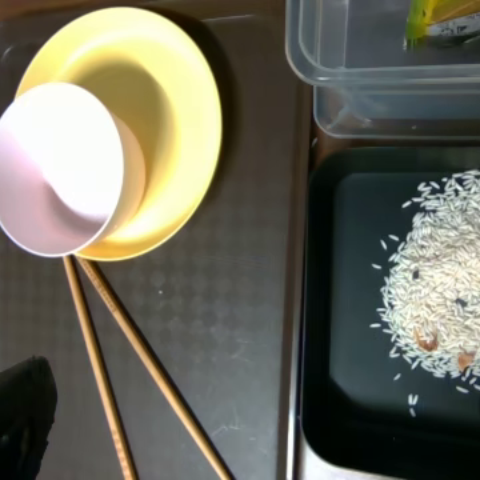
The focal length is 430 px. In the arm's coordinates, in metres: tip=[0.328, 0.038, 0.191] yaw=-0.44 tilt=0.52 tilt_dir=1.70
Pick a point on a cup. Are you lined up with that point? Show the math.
Cup: at (63, 162)
Spot straight below the gripper: (353, 293)
Gap right in the picture ≈ -0.229 m
Gap up in the picture ≈ 0.096 m
Picture right, in the arm's axes = (cos(yaw), sin(yaw)) = (cos(-0.44), sin(-0.44)) = (0.905, -0.426)
Picture up, in the arm's axes = (-sin(yaw), cos(yaw)) = (0.426, 0.905)
Move = gap right × picture right + gap up × picture up = -0.229 × (0.905, -0.426) + 0.096 × (0.426, 0.905) = (-0.166, 0.184) m
New position = tip + move = (0.328, 0.038) + (-0.166, 0.184) = (0.162, 0.222) m
Length of the move = √((-0.166)² + 0.184²) = 0.248 m
Lined up (within 0.02 m)? 0.248 ≥ 0.02, so no
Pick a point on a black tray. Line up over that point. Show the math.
Black tray: at (363, 432)
Spot straight below the gripper: (353, 293)
Gap right in the picture ≈ 0.007 m
Gap up in the picture ≈ -0.091 m
Picture right, in the arm's axes = (cos(yaw), sin(yaw)) = (cos(-0.44), sin(-0.44)) = (0.905, -0.426)
Picture up, in the arm's axes = (-sin(yaw), cos(yaw)) = (0.426, 0.905)
Move = gap right × picture right + gap up × picture up = 0.007 × (0.905, -0.426) + (-0.091) × (0.426, 0.905) = (-0.032, -0.085) m
New position = tip + move = (0.328, 0.038) + (-0.032, -0.085) = (0.296, -0.047) m
Length of the move = √((-0.032)² + (-0.085)²) = 0.091 m
Already lined up (within 0.02 m)? 0.091 ≥ 0.02, so no
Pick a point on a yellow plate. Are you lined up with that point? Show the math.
Yellow plate: at (120, 52)
Spot straight below the gripper: (353, 293)
Gap right in the picture ≈ -0.175 m
Gap up in the picture ≈ 0.177 m
Picture right, in the arm's axes = (cos(yaw), sin(yaw)) = (cos(-0.44), sin(-0.44)) = (0.905, -0.426)
Picture up, in the arm's axes = (-sin(yaw), cos(yaw)) = (0.426, 0.905)
Move = gap right × picture right + gap up × picture up = -0.175 × (0.905, -0.426) + 0.177 × (0.426, 0.905) = (-0.083, 0.235) m
New position = tip + move = (0.328, 0.038) + (-0.083, 0.235) = (0.245, 0.273) m
Length of the move = √((-0.083)² + 0.235²) = 0.249 m
Lined up (within 0.02 m)? 0.249 ≥ 0.02, so no
